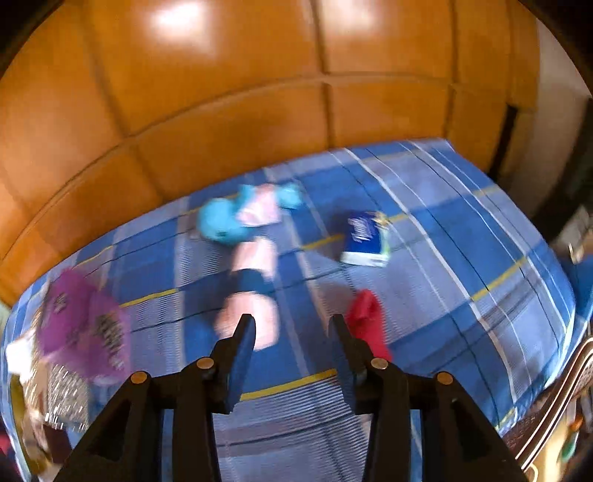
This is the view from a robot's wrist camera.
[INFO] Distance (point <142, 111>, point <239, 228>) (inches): 11.6
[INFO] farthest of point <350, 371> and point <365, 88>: point <365, 88>
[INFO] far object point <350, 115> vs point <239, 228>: point <350, 115>
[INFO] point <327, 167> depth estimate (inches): 15.7
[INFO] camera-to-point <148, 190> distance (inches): 15.7
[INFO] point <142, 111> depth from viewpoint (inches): 10.8
